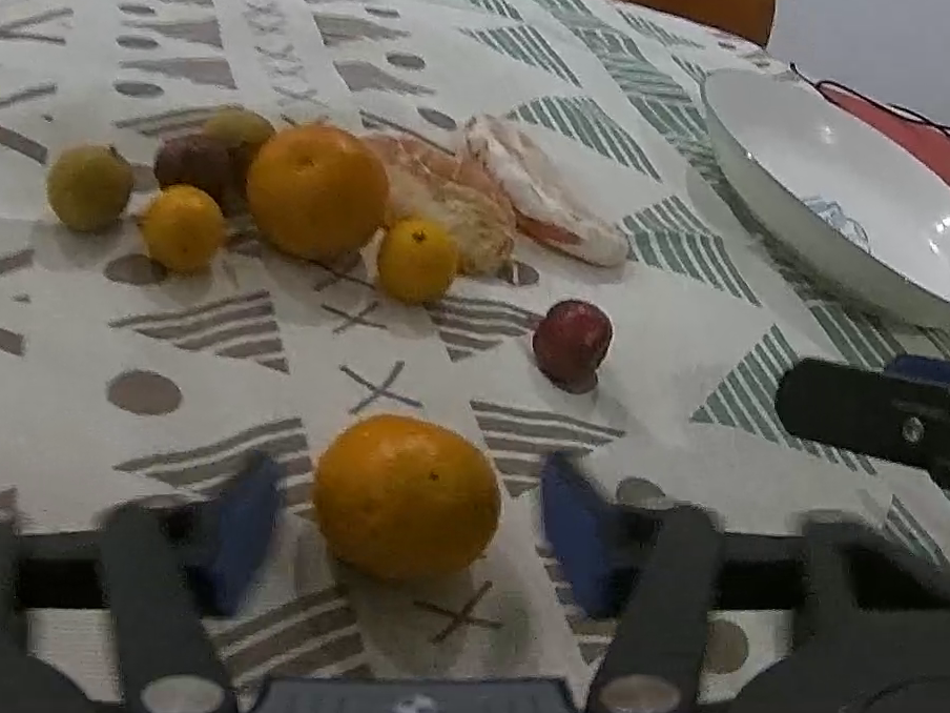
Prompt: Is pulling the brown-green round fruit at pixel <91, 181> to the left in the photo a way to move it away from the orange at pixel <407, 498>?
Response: yes

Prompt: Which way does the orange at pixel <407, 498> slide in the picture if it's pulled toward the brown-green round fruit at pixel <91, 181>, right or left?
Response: left

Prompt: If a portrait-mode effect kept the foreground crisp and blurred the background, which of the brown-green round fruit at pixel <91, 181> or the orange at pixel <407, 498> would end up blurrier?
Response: the brown-green round fruit

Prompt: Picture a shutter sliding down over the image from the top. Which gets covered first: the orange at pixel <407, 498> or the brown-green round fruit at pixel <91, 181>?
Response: the brown-green round fruit

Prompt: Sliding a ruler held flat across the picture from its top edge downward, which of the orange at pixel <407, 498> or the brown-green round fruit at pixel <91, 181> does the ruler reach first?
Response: the brown-green round fruit

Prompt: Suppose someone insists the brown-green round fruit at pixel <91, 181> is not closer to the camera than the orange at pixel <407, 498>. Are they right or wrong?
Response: right

